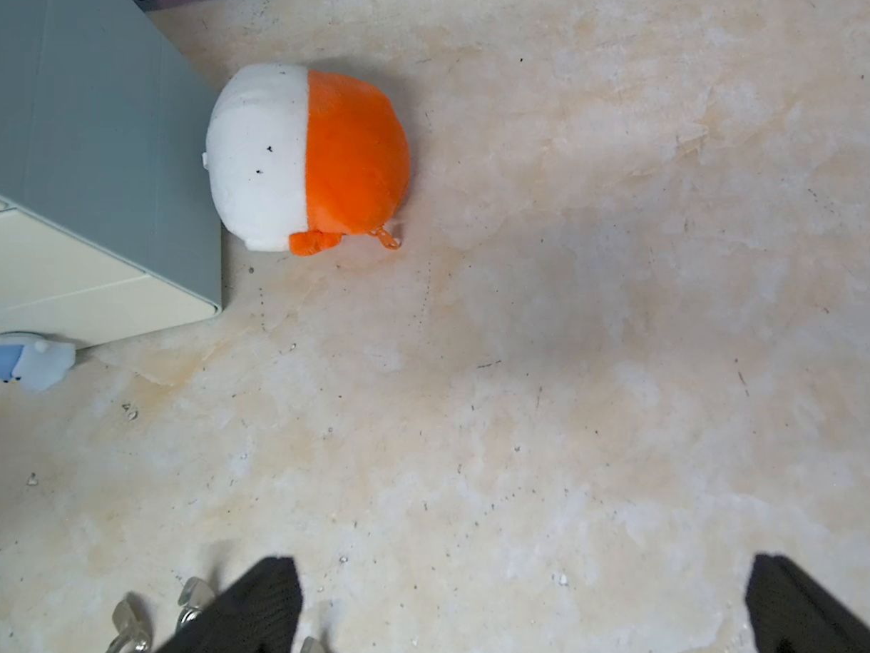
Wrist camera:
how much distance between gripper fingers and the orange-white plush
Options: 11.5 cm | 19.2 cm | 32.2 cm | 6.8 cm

19.2 cm

